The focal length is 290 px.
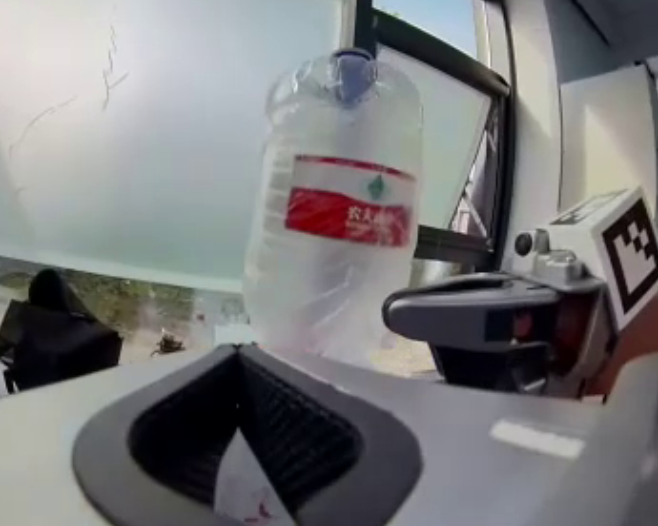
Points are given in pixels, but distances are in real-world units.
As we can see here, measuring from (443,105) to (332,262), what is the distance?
50.77 inches

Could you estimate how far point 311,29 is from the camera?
0.91m

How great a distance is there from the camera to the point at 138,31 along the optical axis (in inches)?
24.92

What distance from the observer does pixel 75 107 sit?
0.61 meters

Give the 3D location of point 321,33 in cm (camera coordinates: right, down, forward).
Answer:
(2.4, -88.5, 92.6)

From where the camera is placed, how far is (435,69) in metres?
1.17

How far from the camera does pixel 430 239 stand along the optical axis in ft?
4.04

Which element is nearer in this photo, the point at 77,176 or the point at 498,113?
the point at 77,176

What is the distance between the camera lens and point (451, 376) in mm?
226

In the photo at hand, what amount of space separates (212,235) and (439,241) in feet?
3.04

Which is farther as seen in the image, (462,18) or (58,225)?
(462,18)

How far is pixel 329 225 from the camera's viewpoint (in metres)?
0.36

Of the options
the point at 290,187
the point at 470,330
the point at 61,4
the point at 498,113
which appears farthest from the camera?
the point at 498,113

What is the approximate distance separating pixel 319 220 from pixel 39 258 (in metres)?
1.02

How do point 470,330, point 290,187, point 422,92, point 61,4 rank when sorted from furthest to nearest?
point 422,92, point 61,4, point 290,187, point 470,330

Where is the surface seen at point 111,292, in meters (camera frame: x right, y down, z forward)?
(-0.831, 0.151, 0.925)

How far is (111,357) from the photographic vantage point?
701 millimetres

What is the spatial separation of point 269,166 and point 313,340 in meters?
0.24

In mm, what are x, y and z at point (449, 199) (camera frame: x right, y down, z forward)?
(647, -318, 1538)

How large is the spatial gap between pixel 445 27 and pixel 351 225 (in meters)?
1.57

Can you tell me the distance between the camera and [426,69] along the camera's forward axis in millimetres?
1160

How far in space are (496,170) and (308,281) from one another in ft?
4.73

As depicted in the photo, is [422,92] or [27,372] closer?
[27,372]
